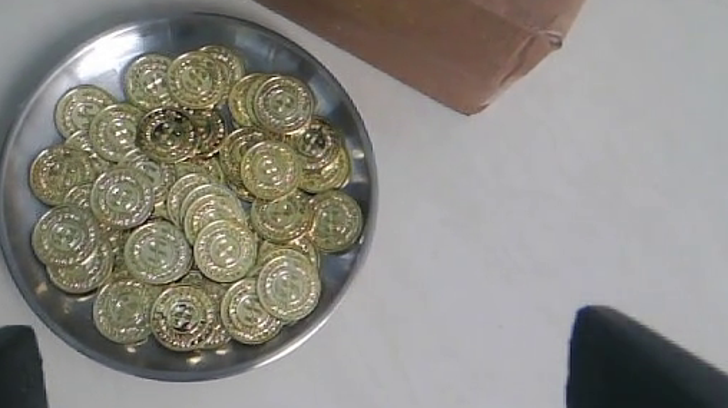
Question: Which way is the coins @ x=195, y=214 from the fingertips, left or right, and how far? Report lengths in inches.
Answer: 2.0 inches to the left

Question: Estimate how much forward motion is left before the fingertips draw level with the coins @ x=195, y=214. Report lengths in inches.
Answer: 9.9 inches

Question: Estimate how much forward motion is left before the fingertips draw level with the plate @ x=22, y=142. Report lengths in inches.
Answer: 10.6 inches

Question: For the next grasp on the plate @ x=22, y=142, shift left or shift right?
Answer: left

